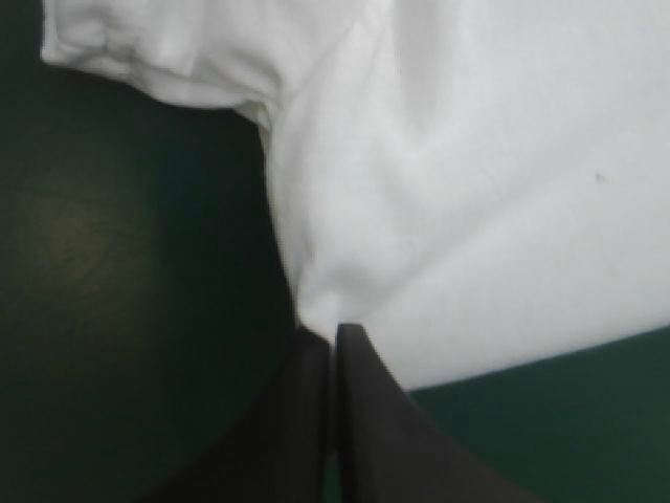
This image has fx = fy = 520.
Input: Does pixel (633, 366) or the T-shirt @ (471, 188) sit farther from the camera? If it isn't there, say missing.
Output: Pixel (633, 366)
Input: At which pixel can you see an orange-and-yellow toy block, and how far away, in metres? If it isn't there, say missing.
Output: missing
Input: how far apart pixel (207, 204) and pixel (582, 30)
Measure in metres.
Output: Approximately 0.113 m
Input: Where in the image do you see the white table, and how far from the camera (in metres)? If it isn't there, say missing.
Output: missing
Input: Report the point-to-point distance between pixel (508, 201) and pixel (437, 296). Measure in metres.
Output: Approximately 0.032 m
